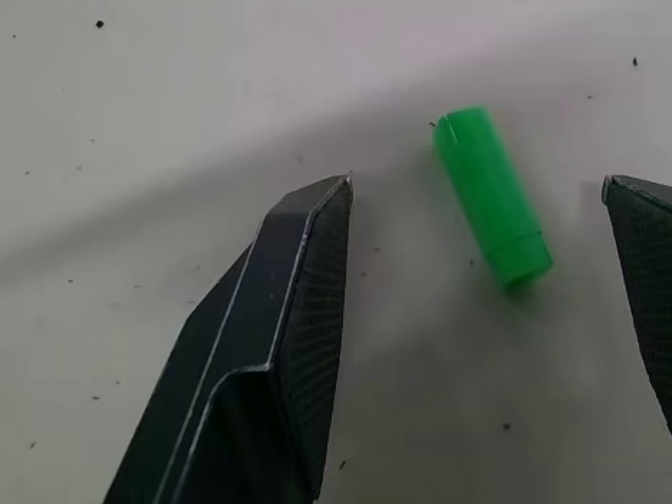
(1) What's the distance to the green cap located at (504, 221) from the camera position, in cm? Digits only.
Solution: 10.3
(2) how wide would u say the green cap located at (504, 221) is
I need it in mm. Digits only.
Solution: 12
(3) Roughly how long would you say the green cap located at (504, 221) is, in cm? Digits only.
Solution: 3.6
